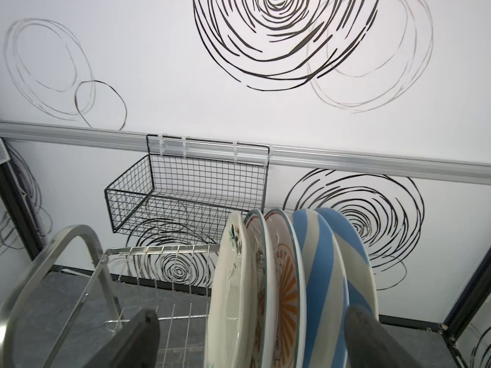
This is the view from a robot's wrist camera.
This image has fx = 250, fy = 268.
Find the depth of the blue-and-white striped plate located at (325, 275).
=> 23.1 centimetres.
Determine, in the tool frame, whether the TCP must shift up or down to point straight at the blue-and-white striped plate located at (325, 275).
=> Down.
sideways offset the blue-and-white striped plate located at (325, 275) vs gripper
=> 7.3 centimetres to the right.
